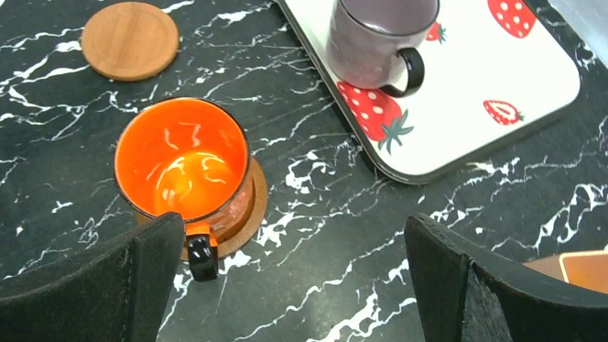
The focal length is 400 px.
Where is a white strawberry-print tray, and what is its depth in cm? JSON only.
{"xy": [502, 74], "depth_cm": 42.2}
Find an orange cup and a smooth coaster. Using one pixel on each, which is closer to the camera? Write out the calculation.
Orange cup: pixel (181, 149), depth ≈ 31.8 cm
Smooth coaster: pixel (130, 39), depth ≈ 38.1 cm
Depths: 31.8 < 38.1
Closer: orange cup
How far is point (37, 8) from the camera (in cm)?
38.9
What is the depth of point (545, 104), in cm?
41.1
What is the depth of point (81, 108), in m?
0.358
